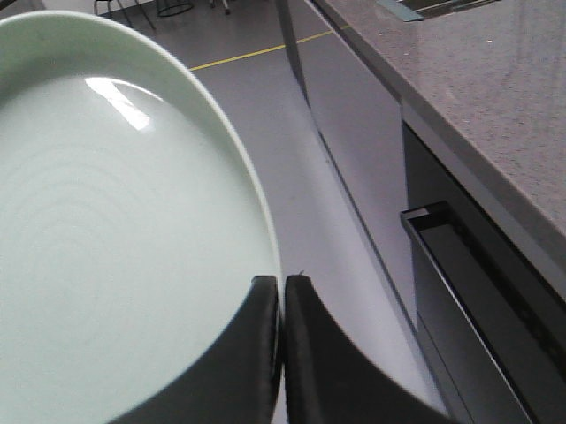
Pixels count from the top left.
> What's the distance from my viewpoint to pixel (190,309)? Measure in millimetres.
Looks like 144 mm.
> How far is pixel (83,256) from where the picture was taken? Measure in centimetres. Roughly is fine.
Maybe 15 cm.
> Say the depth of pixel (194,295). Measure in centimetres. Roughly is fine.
The depth is 14 cm.
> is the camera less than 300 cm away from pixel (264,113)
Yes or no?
Yes
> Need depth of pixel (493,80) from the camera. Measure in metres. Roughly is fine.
The camera is 0.57 m from pixel (493,80).
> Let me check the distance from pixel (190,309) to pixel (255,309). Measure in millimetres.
approx 56 mm
